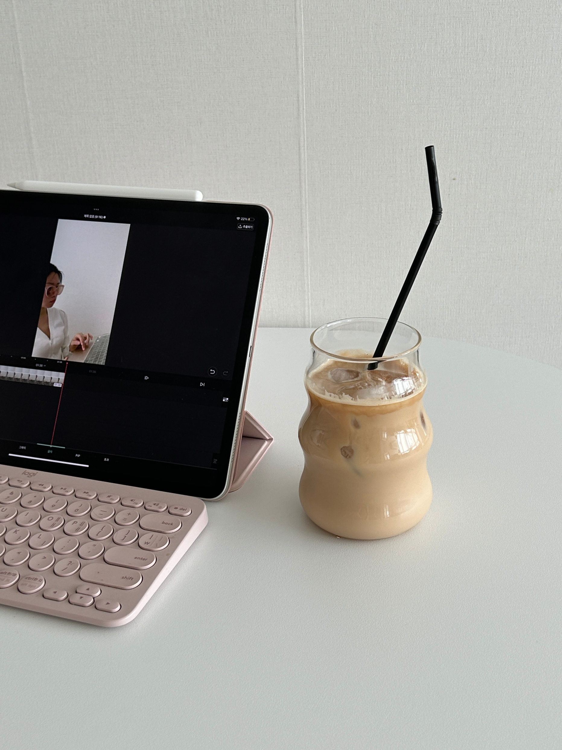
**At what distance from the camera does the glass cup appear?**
The depth is 554 mm.

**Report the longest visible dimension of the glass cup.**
close to 130 mm

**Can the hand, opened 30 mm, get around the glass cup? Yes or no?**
No.

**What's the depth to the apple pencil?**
Approximately 662 mm.

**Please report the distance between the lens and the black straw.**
It's 539 mm away.

